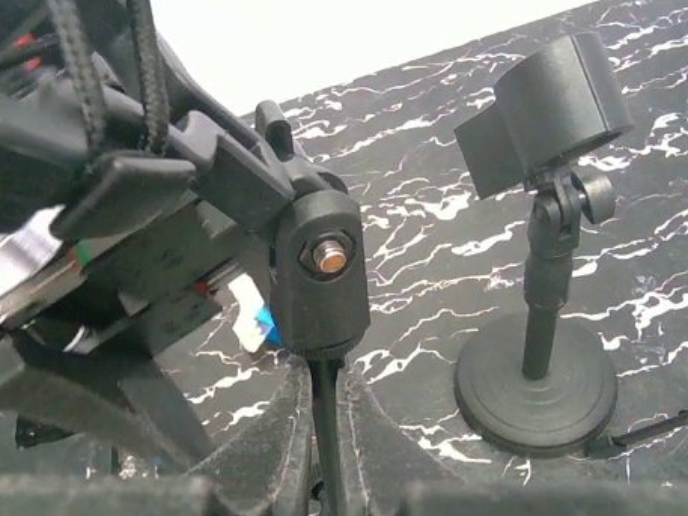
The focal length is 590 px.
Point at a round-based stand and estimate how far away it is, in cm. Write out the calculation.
Position in the image: (544, 417)
Edges: (454, 377), (616, 396)
Size in the image = sqrt((616 - 454)**2 + (396 - 377)**2) = 163 px
Actual size ~ 10.7 cm
Distance from the camera = focal length * actual size / size in the image = 590 * 10.7 / 163 = 38.7 cm
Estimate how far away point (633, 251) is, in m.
0.470
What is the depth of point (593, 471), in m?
0.380
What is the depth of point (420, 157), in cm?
58.3
